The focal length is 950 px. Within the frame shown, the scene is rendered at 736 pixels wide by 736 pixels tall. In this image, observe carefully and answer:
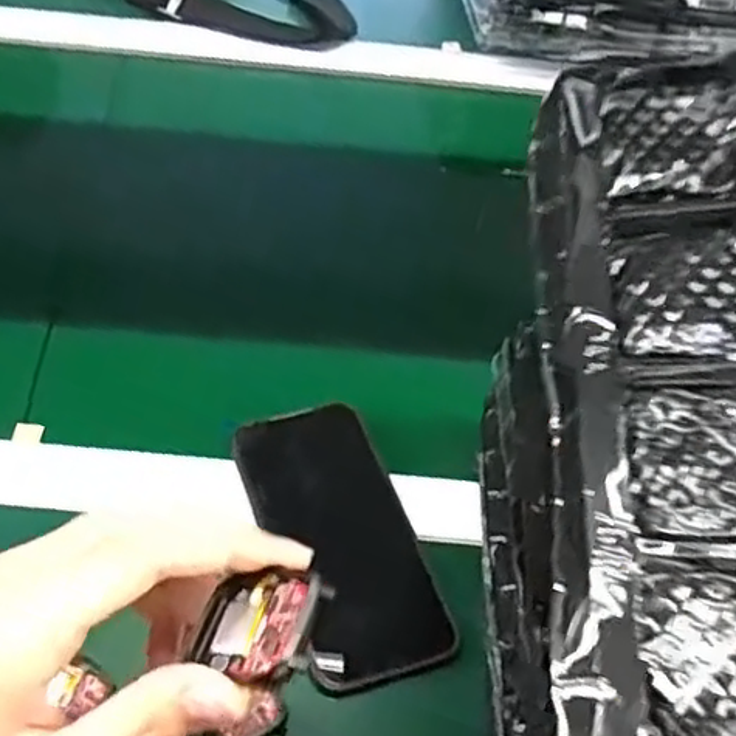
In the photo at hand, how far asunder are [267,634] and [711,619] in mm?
121

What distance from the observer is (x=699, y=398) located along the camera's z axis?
0.28 meters

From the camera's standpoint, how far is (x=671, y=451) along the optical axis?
0.28 metres

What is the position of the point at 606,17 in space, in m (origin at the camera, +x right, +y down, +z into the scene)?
(0.198, -0.291, 0.844)

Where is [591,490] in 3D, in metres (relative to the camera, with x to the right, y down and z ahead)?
(0.062, 0.035, 0.271)

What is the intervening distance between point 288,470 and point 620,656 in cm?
28.8

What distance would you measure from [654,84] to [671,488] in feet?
0.48

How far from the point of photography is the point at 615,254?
1.025 feet

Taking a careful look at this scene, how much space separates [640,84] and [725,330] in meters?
0.10

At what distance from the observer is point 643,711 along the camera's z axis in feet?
0.80

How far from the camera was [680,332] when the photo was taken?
29.4 cm

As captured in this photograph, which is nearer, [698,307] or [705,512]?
[705,512]

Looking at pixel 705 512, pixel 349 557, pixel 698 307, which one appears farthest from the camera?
pixel 349 557

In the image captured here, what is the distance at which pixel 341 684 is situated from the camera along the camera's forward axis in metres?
0.46

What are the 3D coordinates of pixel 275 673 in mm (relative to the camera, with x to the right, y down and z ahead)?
(-25, 83, 252)

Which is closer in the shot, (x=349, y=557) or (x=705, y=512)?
(x=705, y=512)

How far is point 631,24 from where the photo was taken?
846 millimetres

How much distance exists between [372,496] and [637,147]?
249mm

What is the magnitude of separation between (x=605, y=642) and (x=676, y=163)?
0.16m

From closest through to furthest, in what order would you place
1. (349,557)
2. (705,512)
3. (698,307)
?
1. (705,512)
2. (698,307)
3. (349,557)

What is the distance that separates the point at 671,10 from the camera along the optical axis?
838 mm

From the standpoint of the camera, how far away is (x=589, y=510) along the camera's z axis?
0.878 ft
